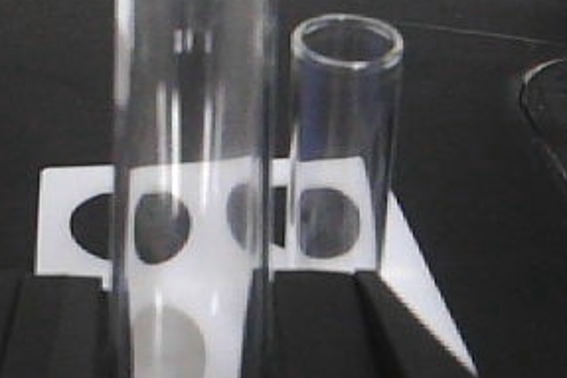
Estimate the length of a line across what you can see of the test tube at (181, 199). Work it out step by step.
Physical size ≈ 1.7 cm
Edge pixels: (113, 198), (263, 201)
Apparent size = √((263 - 113)² + (201 - 198)²) = 150 px
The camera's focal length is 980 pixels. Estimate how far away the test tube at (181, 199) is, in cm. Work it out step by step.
Distance from the camera = focal length × physical size / apparent size = 980 × 1.7 / 150 = 11.1 cm
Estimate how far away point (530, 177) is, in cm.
35.8
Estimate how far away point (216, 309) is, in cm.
11.1
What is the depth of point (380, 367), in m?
0.093
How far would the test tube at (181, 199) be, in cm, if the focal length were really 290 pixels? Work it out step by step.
Distance from the camera = focal length × physical size / apparent size = 290 × 1.7 / 150 = 3.3 cm
